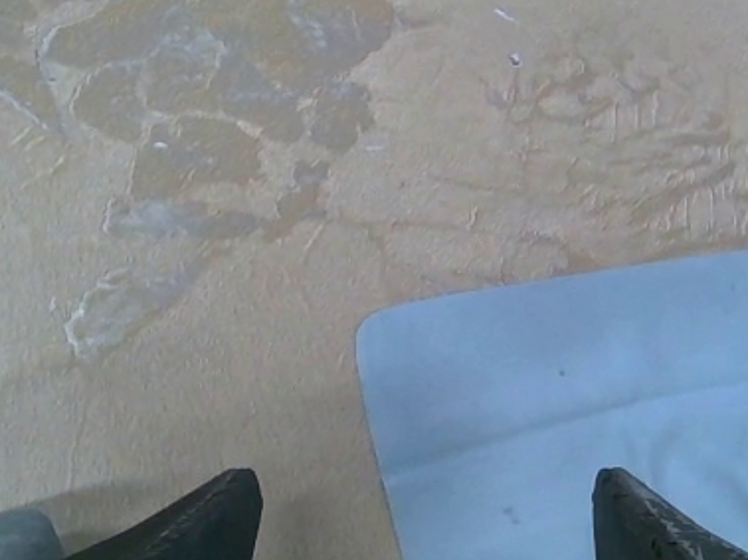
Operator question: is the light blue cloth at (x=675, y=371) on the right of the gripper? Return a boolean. True
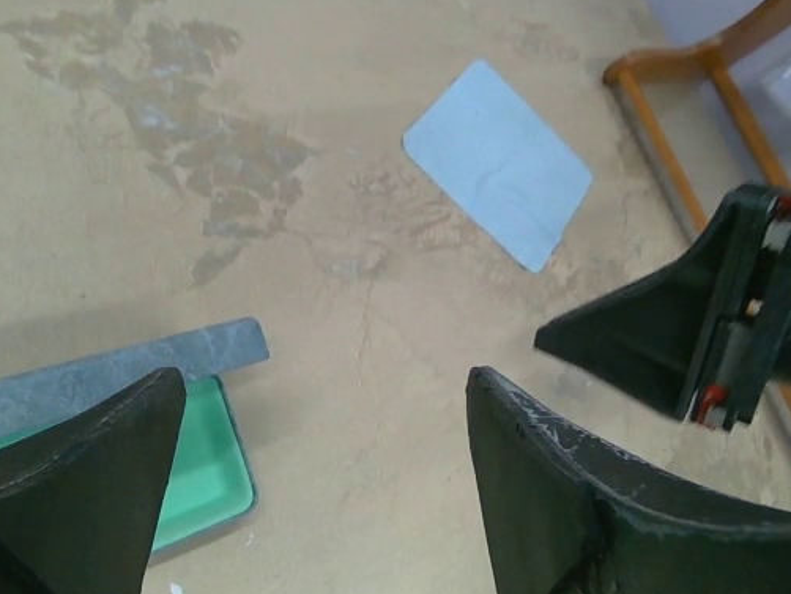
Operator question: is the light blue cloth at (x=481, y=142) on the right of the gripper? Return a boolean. True
